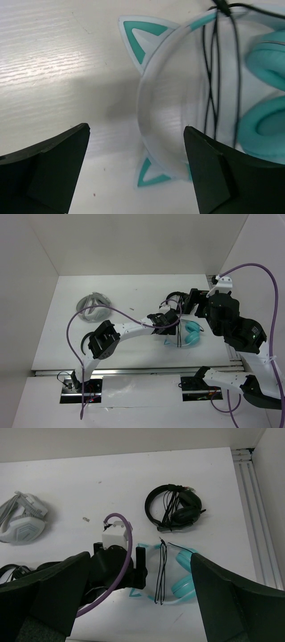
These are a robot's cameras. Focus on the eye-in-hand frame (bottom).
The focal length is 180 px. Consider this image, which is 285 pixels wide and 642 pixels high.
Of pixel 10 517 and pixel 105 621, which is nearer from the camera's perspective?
pixel 105 621

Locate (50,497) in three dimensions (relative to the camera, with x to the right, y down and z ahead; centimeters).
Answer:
(-38.9, -14.7, 70.0)

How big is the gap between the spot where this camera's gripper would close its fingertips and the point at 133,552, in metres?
0.42

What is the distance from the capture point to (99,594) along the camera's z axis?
0.31 m

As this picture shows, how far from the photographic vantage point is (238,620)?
7.2 centimetres

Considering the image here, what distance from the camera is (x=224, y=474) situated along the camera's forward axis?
2.122ft

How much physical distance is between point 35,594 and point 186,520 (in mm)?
497

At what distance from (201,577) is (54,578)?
92mm

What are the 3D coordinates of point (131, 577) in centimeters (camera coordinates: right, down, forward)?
(-3.4, 10.1, 40.6)

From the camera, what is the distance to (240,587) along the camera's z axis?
0.08 metres

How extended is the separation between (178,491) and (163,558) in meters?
0.23

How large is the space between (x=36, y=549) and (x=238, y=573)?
2.207ft

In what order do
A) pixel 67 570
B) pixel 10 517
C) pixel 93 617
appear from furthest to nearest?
pixel 10 517 > pixel 93 617 > pixel 67 570

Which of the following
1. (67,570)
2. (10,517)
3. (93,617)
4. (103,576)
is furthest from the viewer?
(10,517)

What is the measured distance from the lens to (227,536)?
1.829 ft

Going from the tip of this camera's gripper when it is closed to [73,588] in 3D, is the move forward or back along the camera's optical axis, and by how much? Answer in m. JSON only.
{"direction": "back", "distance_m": 0.033}

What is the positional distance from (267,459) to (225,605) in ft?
2.36

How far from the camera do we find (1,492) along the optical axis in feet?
2.42

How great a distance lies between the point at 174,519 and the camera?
0.55m

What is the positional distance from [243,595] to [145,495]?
607 mm

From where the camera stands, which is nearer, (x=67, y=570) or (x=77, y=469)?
(x=67, y=570)

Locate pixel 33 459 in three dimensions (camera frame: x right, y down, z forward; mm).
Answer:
(-509, -338, 783)

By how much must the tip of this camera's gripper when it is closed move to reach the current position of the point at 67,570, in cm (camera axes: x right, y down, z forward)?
(-4.3, 0.3, -4.1)

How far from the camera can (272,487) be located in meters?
0.58

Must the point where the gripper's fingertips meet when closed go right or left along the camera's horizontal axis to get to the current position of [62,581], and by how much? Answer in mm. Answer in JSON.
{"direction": "left", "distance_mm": 43}

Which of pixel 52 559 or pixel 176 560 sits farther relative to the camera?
pixel 52 559

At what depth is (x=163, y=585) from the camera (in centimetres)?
52.3
